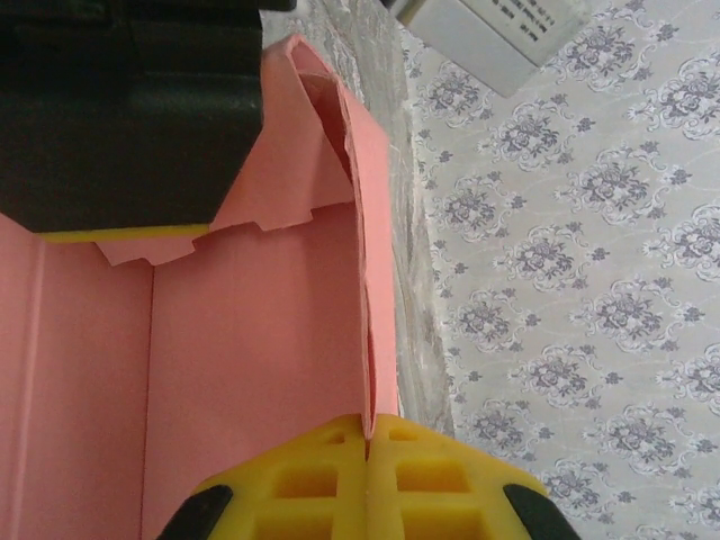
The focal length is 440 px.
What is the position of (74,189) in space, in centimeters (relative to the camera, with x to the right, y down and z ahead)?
(-5.3, -1.5, 8.1)

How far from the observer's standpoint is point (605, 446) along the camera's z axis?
1.357ft

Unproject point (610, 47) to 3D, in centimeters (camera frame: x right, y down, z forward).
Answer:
(21.2, -19.0, 37.1)

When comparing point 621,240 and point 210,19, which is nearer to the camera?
point 210,19

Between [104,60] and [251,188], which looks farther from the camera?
[251,188]

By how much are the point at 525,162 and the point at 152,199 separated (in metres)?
0.39

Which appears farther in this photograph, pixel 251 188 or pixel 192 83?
pixel 251 188

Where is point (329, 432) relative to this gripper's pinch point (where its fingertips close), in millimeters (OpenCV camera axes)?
(-7, -5, -11)

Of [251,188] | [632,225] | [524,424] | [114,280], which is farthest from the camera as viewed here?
[524,424]

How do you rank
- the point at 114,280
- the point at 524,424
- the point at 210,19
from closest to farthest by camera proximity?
the point at 210,19, the point at 114,280, the point at 524,424

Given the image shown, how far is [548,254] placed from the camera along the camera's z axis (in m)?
0.42

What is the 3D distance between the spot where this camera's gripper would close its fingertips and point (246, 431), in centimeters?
5.7

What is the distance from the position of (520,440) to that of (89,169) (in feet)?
1.54

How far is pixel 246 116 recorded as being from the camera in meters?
0.07

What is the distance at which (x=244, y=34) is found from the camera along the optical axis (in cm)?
6.8

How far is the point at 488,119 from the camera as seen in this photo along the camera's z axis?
0.42m

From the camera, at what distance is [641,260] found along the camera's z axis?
382 millimetres

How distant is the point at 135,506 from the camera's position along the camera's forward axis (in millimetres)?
147

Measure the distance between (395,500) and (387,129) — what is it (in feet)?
1.12

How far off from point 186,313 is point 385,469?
0.10 meters

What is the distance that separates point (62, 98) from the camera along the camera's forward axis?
66 mm

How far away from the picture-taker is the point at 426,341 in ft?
1.31

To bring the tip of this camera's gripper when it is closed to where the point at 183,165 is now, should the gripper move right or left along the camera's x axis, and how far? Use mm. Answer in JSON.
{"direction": "left", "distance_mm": 34}

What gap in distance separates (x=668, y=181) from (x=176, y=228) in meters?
0.41

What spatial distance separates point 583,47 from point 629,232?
16.7 cm

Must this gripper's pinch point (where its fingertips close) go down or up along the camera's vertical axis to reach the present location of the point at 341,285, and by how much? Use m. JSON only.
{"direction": "up", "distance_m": 0.031}

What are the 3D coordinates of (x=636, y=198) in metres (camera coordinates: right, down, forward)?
(0.238, -0.062, 0.378)
